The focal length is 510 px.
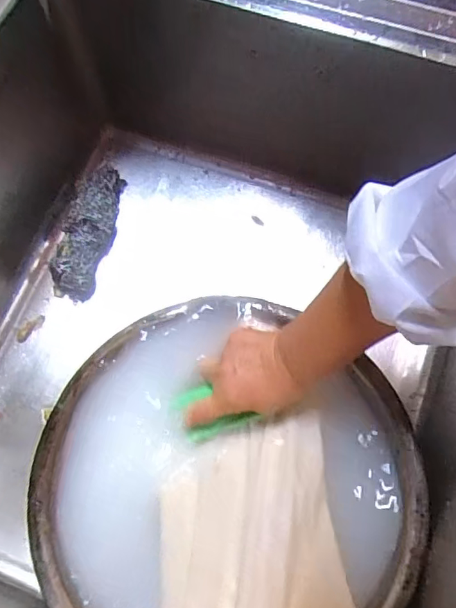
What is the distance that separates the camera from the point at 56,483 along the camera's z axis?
0.464 meters

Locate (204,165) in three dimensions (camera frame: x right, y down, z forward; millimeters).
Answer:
(-31, -183, 680)

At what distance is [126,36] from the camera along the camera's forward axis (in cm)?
54.1

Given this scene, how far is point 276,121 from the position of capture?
1.962ft

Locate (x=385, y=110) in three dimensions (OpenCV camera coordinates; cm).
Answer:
(15.9, -19.5, 51.6)

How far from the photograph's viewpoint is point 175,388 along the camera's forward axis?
1.623ft

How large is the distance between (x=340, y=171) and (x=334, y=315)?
12.51 inches

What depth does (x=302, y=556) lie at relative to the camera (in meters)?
0.360

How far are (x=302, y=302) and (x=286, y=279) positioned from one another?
0.120 feet

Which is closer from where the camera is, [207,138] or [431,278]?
[431,278]

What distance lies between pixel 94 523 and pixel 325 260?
0.395m

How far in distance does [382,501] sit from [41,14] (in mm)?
575

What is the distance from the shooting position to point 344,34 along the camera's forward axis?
438 mm

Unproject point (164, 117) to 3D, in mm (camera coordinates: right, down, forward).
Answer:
(-80, -236, 650)

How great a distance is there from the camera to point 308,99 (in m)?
0.544

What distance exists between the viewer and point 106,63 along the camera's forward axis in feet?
1.900

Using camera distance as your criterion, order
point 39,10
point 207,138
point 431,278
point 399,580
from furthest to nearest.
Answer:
point 207,138 > point 39,10 > point 399,580 > point 431,278

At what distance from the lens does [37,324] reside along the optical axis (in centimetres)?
62.7

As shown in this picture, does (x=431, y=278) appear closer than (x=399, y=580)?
Yes

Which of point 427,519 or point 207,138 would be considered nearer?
point 427,519

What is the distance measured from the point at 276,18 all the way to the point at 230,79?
11.6cm

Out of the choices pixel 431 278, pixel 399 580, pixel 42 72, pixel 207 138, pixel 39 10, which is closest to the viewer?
pixel 431 278

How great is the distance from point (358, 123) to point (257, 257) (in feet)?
0.654
